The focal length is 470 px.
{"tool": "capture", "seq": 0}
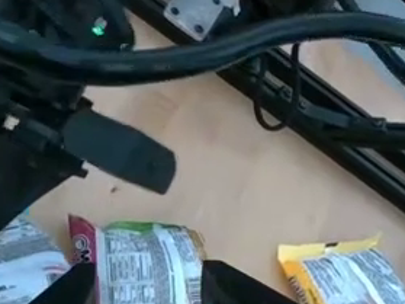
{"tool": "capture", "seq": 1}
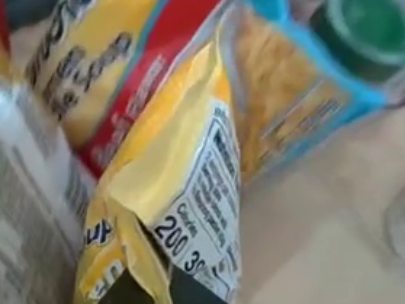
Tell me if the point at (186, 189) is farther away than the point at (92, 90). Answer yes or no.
No.

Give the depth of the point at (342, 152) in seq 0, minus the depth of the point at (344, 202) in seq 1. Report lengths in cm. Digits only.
22.7

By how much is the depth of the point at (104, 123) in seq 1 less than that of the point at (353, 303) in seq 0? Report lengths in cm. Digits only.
24.6

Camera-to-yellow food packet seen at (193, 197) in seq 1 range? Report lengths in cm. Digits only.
10.6

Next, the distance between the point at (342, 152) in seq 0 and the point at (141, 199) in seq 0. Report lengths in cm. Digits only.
24.5

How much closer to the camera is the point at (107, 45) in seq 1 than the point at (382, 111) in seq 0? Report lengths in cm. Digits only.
45.4

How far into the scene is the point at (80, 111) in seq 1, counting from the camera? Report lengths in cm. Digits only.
18.0

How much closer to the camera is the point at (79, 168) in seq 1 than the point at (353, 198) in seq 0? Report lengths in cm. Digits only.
38.0

